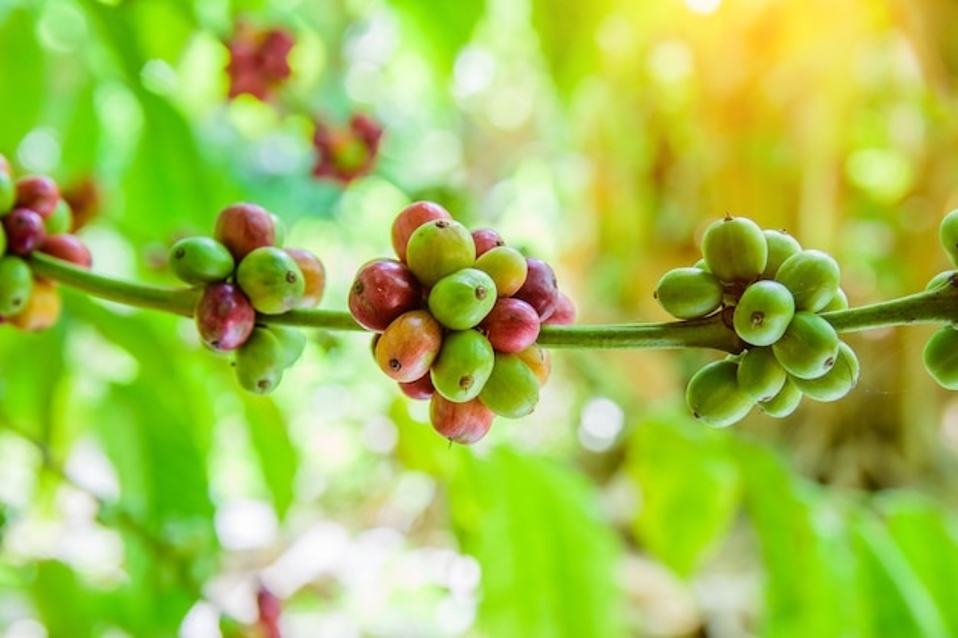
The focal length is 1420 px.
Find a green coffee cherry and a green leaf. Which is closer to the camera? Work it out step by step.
Green coffee cherry: at (689, 292), depth ≈ 28.5 cm
Green leaf: at (683, 490), depth ≈ 63.5 cm
Comparison: 28.5 < 63.5
Closer: green coffee cherry
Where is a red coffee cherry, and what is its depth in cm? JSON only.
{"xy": [383, 292], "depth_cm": 29.0}
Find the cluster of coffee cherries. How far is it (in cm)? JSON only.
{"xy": [459, 319], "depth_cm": 28.5}
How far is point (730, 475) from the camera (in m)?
0.637
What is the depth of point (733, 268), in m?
0.289
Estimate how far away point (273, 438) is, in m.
0.598
